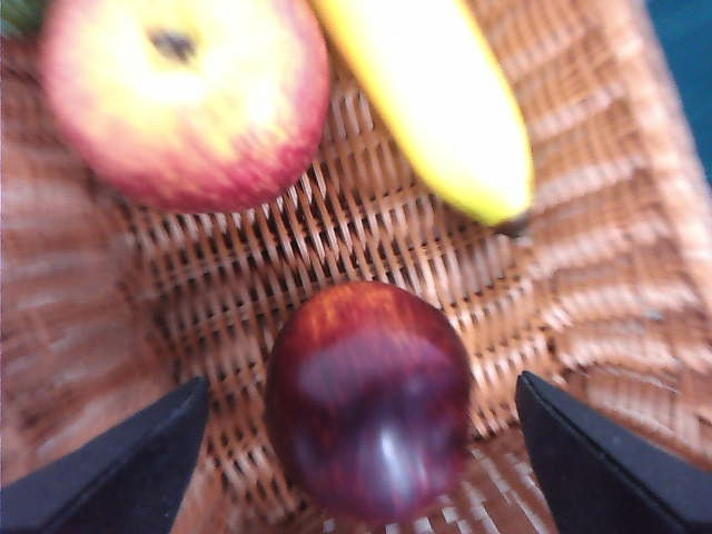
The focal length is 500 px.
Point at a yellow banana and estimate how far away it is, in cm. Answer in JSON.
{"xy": [421, 58], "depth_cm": 14.4}
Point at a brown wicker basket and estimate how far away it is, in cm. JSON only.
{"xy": [129, 299], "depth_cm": 16.6}
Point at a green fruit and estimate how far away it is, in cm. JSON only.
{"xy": [23, 25], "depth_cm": 14.5}
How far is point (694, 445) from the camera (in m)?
0.146
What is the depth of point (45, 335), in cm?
13.5
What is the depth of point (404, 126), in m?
0.150
